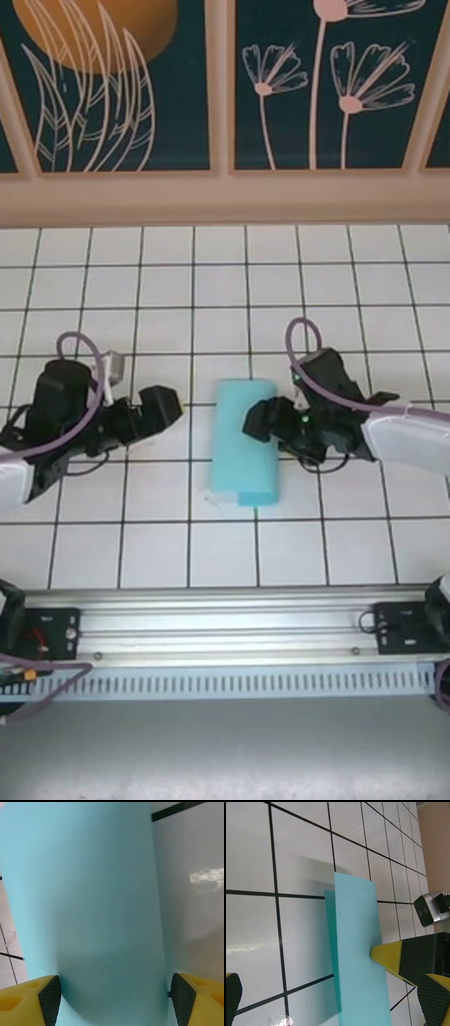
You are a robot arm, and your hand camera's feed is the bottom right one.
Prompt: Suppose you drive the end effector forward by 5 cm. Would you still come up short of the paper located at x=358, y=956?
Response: yes

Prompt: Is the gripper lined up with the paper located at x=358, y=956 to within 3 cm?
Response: no

